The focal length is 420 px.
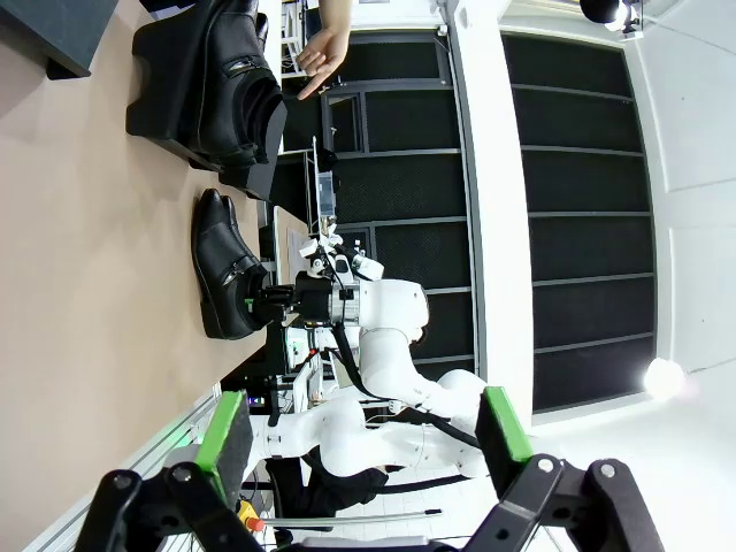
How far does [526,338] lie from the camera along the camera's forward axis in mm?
4504

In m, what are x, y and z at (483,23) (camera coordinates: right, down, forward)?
(1.429, -3.170, 4.281)

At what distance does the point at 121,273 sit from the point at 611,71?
6.01 meters

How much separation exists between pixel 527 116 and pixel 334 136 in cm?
234.9

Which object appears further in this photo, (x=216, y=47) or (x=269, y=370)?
(x=269, y=370)

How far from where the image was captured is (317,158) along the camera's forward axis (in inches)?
183.41

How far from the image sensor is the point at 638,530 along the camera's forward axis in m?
0.07

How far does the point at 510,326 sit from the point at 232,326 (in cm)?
425.0

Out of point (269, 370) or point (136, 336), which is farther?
point (269, 370)

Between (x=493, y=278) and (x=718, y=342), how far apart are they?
284.4 cm

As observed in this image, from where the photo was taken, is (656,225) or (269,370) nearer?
(269,370)

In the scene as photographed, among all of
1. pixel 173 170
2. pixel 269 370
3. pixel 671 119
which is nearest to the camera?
pixel 173 170

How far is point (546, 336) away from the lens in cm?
466.3

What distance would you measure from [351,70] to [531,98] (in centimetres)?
225.3

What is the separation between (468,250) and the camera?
4893 mm

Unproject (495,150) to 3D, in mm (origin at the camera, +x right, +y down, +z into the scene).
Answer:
(1447, -1495, 4397)

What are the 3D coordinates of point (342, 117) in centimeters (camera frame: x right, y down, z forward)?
(-30.0, -200.1, 479.8)

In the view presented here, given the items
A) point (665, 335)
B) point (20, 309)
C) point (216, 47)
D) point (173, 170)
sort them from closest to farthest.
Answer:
point (20, 309) < point (216, 47) < point (173, 170) < point (665, 335)

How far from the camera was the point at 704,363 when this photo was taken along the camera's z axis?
12.111 feet

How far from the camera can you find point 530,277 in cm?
446.8

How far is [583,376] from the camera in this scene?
4701 mm

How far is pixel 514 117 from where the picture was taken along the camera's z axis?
172.30 inches

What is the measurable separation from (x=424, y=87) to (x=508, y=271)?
2466 millimetres
